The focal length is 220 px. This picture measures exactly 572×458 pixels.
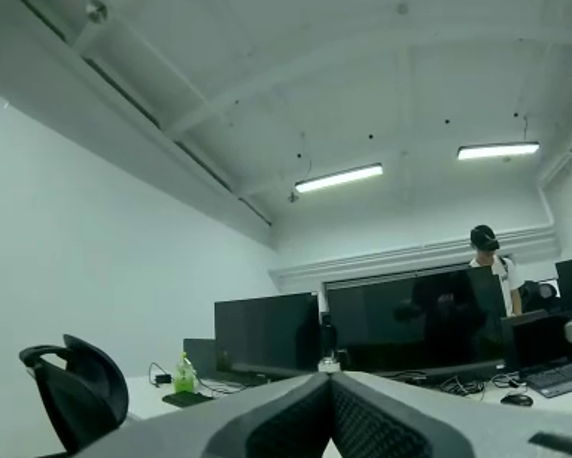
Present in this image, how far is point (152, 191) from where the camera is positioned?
8.160 feet

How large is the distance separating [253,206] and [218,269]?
5.698ft

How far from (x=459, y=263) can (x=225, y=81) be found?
4217 millimetres

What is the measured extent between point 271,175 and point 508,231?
12.924ft

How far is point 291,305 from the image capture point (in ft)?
3.013

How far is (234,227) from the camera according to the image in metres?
3.773

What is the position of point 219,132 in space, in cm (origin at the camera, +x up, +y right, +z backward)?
(134.8, -93.3, -309.2)

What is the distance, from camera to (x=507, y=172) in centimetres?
284.3

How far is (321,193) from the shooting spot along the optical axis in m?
4.145

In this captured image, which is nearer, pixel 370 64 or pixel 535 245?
pixel 370 64

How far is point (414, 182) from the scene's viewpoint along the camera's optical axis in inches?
138.74

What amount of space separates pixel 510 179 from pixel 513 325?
396.1 centimetres

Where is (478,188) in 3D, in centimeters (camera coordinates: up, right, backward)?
(81.9, 326.2, -306.2)

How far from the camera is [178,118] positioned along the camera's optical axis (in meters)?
2.731

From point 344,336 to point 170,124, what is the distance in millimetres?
3176

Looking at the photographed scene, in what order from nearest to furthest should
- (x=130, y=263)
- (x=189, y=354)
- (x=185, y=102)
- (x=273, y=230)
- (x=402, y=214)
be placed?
(x=189, y=354)
(x=130, y=263)
(x=185, y=102)
(x=402, y=214)
(x=273, y=230)

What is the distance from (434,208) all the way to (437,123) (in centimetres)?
145.8

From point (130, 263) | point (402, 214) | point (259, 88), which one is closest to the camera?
point (130, 263)

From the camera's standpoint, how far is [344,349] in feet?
2.410

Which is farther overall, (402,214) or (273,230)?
(273,230)

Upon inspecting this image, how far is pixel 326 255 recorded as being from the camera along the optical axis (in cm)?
412.6

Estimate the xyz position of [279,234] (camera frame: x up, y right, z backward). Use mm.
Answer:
(-123, -146, -4820)

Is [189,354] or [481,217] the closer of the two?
[189,354]
